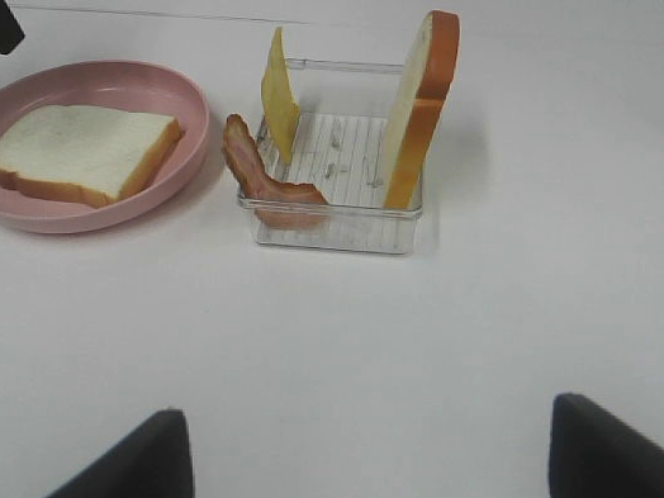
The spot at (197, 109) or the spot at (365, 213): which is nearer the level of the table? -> the spot at (197, 109)
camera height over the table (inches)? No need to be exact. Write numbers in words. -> fourteen inches
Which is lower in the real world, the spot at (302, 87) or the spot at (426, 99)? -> the spot at (302, 87)
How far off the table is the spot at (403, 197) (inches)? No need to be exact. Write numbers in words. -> one inch
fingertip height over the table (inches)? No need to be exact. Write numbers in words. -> nine inches
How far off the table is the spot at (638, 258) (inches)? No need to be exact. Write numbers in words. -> zero inches
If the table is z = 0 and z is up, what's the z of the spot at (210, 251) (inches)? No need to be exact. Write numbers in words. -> zero inches
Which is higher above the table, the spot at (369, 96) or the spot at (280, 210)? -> the spot at (280, 210)
